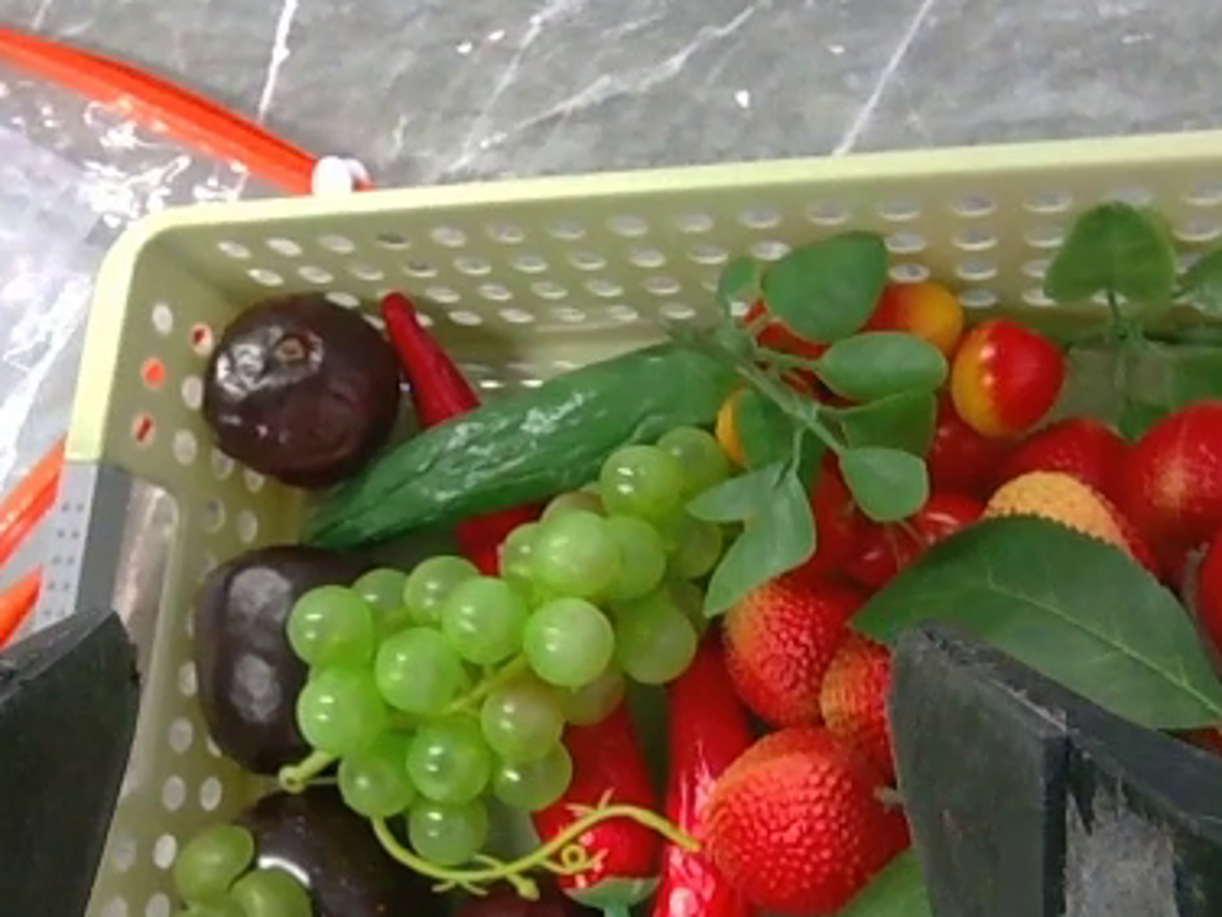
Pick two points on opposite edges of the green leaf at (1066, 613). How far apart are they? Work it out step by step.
True size ~ 5.5 cm
Edges: (911, 564), (1205, 657)
Size in the image = sqrt((1205 - 911)**2 + (657 - 564)**2) = 308 px
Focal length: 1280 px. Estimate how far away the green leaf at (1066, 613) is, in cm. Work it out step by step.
Depth = focal length * true size / size in the image = 1280 * 5.5 / 308 = 22.9 cm
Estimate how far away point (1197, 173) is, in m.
0.243
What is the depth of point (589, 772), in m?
0.283
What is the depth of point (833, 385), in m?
0.260
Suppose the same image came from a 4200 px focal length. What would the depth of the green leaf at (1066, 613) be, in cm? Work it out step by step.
Depth = focal length * true size / size in the image = 4200 * 5.5 / 308 = 75.0 cm
